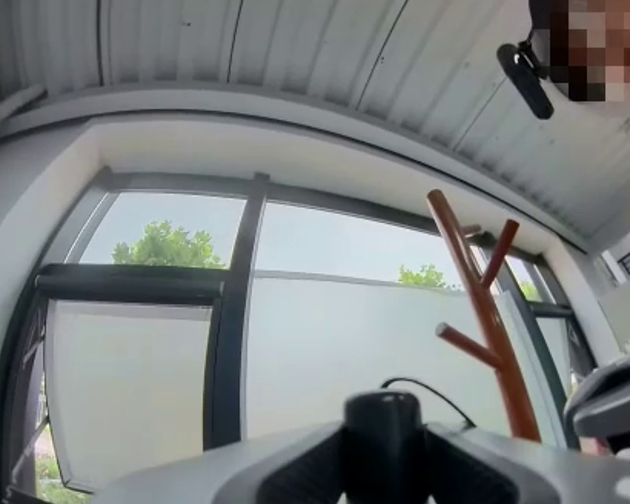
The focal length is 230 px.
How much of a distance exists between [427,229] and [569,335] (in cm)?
176.6

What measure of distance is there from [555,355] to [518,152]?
171.0 cm

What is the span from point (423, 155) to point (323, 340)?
1.24 meters

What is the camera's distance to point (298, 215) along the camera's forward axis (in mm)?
1387

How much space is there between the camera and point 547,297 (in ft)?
5.09

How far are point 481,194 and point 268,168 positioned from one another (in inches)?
56.51

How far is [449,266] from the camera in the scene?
55.10 inches

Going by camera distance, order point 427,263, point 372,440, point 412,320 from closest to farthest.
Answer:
point 372,440, point 412,320, point 427,263

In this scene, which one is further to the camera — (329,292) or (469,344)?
(329,292)

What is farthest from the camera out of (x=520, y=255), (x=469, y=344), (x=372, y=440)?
(x=520, y=255)

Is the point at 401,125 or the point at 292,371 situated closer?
the point at 292,371

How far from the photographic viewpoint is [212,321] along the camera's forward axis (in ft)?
2.47

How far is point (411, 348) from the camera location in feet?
2.99

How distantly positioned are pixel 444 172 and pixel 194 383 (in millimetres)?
1759

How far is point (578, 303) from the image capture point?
123.9 cm

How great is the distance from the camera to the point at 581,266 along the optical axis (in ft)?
4.67

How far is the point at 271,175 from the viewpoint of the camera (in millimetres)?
1363

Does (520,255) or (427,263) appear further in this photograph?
(520,255)

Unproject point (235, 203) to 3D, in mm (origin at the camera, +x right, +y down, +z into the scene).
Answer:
(-442, -274, 1350)

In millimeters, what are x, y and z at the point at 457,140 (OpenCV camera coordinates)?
(936, -846, 1420)

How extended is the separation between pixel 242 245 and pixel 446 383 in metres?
1.08

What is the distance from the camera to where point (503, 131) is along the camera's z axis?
1296mm

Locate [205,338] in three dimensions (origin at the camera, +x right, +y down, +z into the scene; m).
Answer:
(-0.421, 0.300, 0.822)
